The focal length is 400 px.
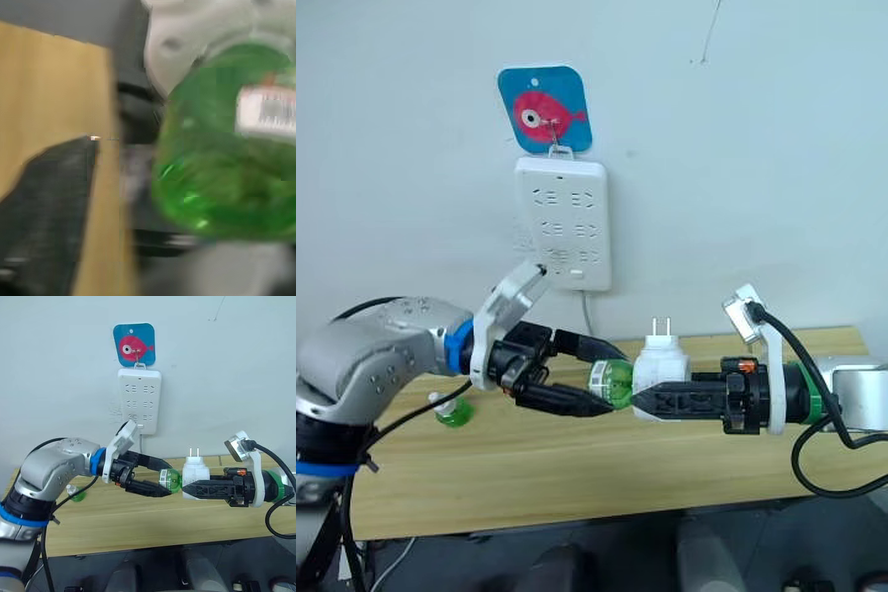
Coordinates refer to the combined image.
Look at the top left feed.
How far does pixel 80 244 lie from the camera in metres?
0.086

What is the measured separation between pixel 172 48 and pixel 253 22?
0.023 m

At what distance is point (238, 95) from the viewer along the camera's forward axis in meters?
0.085

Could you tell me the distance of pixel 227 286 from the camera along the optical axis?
416 millimetres

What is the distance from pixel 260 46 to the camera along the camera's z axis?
0.302 feet

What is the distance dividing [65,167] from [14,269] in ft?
0.080

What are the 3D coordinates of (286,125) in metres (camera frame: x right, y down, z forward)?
(0.028, -0.005, 0.079)

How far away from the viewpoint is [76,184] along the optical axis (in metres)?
0.082

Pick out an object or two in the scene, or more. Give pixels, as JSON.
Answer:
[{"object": "bottle", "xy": [257, 167]}]

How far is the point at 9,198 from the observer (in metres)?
0.073

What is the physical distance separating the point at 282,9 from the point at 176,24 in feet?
0.091

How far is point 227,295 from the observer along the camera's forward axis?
41.2 centimetres

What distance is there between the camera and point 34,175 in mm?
78

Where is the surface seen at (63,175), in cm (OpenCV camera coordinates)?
(-1.6, 0.5, 7.8)
